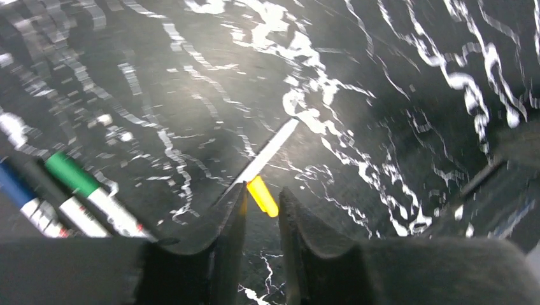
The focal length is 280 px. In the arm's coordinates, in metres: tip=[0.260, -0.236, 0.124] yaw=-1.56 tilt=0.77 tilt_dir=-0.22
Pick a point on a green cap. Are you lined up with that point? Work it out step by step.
Green cap: at (60, 165)
Going straight down, the gripper lands at: (238, 160)
Gap right in the picture ≈ -0.146 m
Gap up in the picture ≈ 0.002 m
Picture right, in the arm's axes = (cos(yaw), sin(yaw)) = (cos(-1.56), sin(-1.56)) = (0.011, -1.000)
Picture up, in the arm's axes = (-sin(yaw), cos(yaw)) = (1.000, 0.011)
Move = gap right × picture right + gap up × picture up = -0.146 × (0.011, -1.000) + 0.002 × (1.000, 0.011) = (0.000, 0.146) m
Target = tip + move = (0.260, -0.236) + (0.000, 0.146) = (0.260, -0.090) m
Length of the move = √(0.000² + 0.146²) = 0.146 m
Lined up (within 0.02 m)? 0.146 ≥ 0.02, so no
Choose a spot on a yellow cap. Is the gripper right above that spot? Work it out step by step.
Yellow cap: at (257, 189)
Going straight down, the gripper lands at: (238, 160)
Gap right in the picture ≈ 0.016 m
Gap up in the picture ≈ -0.025 m
Picture right, in the arm's axes = (cos(yaw), sin(yaw)) = (cos(-1.56), sin(-1.56)) = (0.011, -1.000)
Picture up, in the arm's axes = (-sin(yaw), cos(yaw)) = (1.000, 0.011)
Move = gap right × picture right + gap up × picture up = 0.016 × (0.011, -1.000) + (-0.025) × (1.000, 0.011) = (-0.025, -0.016) m
Target = tip + move = (0.260, -0.236) + (-0.025, -0.016) = (0.235, -0.252) m
Length of the move = √((-0.025)² + (-0.016)²) = 0.030 m
Lined up (within 0.02 m)? 0.030 ≥ 0.02, so no
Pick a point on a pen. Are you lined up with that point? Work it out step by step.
Pen: at (14, 187)
Going straight down, the gripper lands at: (238, 160)
Gap right in the picture ≈ -0.179 m
Gap up in the picture ≈ -0.015 m
Picture right, in the arm's axes = (cos(yaw), sin(yaw)) = (cos(-1.56), sin(-1.56)) = (0.011, -1.000)
Picture up, in the arm's axes = (-sin(yaw), cos(yaw)) = (1.000, 0.011)
Move = gap right × picture right + gap up × picture up = -0.179 × (0.011, -1.000) + (-0.015) × (1.000, 0.011) = (-0.017, 0.179) m
Target = tip + move = (0.260, -0.236) + (-0.017, 0.179) = (0.243, -0.057) m
Length of the move = √((-0.017)² + 0.179²) = 0.180 m
Lined up (within 0.02 m)? 0.180 ≥ 0.02, so no
